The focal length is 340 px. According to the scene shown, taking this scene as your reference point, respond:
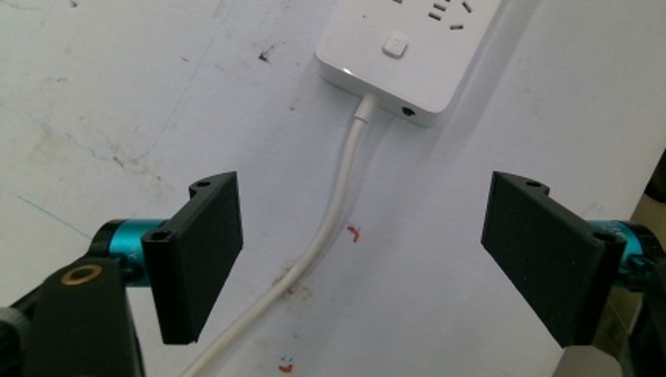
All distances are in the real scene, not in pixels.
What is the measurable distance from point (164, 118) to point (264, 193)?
91 millimetres

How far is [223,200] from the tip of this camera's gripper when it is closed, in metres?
0.044

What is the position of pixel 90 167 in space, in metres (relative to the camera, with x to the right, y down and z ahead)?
(-0.172, -0.015, 0.240)

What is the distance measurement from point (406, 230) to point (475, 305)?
0.062 meters

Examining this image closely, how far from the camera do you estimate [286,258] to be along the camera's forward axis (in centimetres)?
22.3

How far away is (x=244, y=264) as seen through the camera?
0.736 ft

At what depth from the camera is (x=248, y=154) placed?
0.232 m

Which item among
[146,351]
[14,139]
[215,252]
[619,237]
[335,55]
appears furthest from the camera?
[14,139]

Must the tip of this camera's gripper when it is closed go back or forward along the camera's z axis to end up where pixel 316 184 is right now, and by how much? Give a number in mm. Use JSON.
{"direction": "forward", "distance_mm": 112}

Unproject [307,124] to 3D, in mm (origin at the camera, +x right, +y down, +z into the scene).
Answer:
(-18, -43, 230)

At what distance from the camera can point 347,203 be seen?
0.731ft

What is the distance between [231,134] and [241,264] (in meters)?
0.088

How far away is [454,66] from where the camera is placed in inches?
7.75

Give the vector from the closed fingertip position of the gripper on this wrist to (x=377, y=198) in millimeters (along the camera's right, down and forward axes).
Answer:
(19, -1, 108)

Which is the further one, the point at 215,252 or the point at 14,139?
the point at 14,139

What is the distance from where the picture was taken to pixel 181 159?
0.771 ft

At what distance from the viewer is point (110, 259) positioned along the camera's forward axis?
0.228ft

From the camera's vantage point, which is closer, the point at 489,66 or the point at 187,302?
the point at 187,302

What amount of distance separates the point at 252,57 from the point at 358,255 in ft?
0.508

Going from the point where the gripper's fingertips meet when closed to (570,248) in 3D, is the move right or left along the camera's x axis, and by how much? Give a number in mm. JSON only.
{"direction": "right", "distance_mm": 42}

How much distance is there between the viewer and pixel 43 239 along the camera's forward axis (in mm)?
237

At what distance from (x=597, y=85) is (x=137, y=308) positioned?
33.6 cm

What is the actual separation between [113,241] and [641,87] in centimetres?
29.4

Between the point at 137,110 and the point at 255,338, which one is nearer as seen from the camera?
the point at 255,338

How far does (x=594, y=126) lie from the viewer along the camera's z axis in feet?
0.707

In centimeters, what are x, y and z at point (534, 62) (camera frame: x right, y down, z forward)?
(13.4, -8.4, 22.4)

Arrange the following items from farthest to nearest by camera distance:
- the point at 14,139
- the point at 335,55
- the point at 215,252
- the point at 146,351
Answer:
1. the point at 14,139
2. the point at 146,351
3. the point at 335,55
4. the point at 215,252
